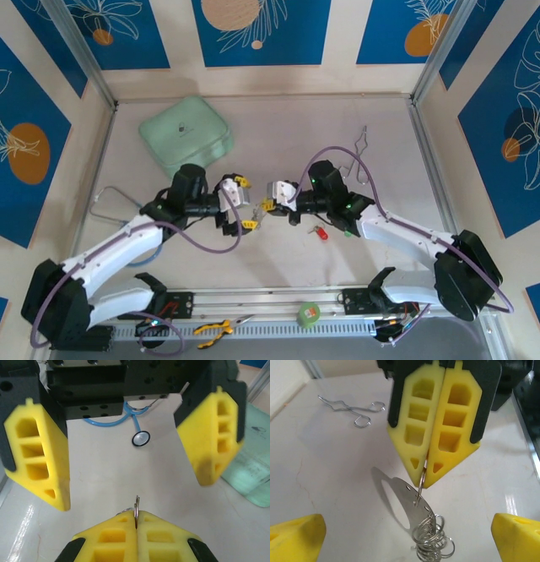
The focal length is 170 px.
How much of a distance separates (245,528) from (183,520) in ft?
0.417

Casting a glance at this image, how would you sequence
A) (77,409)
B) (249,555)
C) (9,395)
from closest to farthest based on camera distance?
(9,395) → (77,409) → (249,555)

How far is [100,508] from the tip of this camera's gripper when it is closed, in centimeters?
19.8

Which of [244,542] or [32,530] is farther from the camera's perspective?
[244,542]

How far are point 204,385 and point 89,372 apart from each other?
76 mm

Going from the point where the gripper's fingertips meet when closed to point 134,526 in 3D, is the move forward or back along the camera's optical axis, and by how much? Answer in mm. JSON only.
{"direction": "back", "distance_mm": 21}

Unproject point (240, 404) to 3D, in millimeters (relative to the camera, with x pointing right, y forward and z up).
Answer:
(69, 107, 37)

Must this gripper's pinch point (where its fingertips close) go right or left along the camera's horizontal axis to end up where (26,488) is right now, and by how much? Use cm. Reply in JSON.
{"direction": "left", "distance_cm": 6.0}

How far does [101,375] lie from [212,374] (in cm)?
7.0

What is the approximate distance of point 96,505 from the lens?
0.916ft

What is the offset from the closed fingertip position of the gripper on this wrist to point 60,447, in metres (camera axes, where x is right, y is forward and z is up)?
(-0.049, 0.014, 0.043)

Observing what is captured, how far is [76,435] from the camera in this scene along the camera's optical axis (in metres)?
0.373

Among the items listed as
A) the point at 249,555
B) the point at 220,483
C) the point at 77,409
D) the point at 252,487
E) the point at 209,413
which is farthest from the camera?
the point at 220,483

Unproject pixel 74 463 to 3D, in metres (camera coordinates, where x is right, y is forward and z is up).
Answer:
(-0.117, 0.325, -0.005)

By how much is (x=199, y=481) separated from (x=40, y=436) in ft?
0.365

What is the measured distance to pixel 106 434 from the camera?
397mm

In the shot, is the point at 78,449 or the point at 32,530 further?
the point at 78,449

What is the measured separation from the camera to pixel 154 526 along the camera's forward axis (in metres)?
0.072

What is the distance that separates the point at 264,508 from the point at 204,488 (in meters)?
0.137

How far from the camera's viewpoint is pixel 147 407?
0.480 meters

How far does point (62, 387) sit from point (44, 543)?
218 millimetres

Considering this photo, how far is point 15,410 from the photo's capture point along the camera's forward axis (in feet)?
0.273

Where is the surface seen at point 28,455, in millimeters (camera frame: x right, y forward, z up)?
(-58, 89, 3)

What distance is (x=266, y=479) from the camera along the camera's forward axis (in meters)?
0.315

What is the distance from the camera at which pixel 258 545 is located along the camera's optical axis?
0.967ft

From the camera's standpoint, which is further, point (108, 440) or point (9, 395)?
point (108, 440)

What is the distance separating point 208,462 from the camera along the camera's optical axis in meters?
0.114
